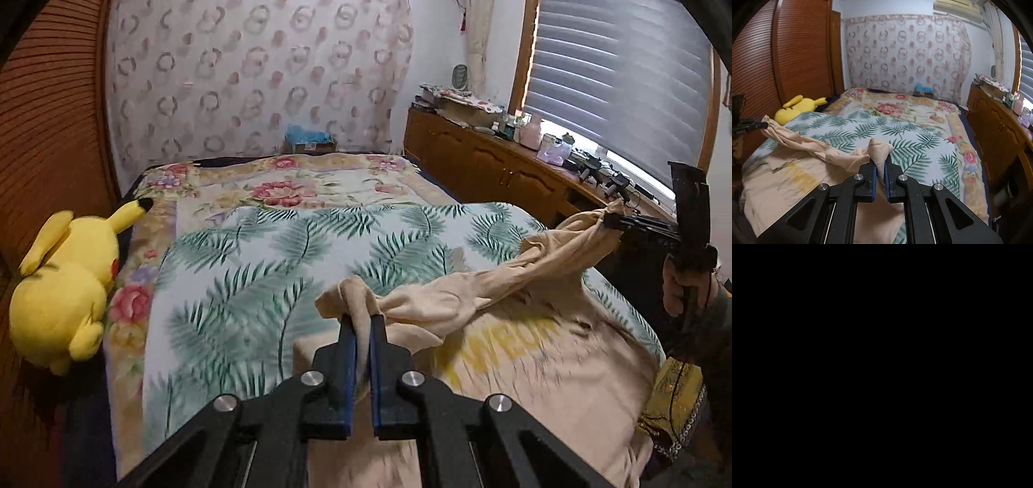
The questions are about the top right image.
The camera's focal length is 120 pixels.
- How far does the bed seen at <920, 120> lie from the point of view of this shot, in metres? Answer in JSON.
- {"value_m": 0.923}
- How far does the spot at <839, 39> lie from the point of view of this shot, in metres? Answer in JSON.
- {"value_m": 1.644}
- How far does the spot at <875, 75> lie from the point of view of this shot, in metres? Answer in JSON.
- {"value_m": 2.000}
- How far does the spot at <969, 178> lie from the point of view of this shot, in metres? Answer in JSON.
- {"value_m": 0.429}
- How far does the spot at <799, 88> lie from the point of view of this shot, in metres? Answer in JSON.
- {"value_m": 0.858}
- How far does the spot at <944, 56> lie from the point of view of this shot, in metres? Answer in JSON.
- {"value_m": 1.403}
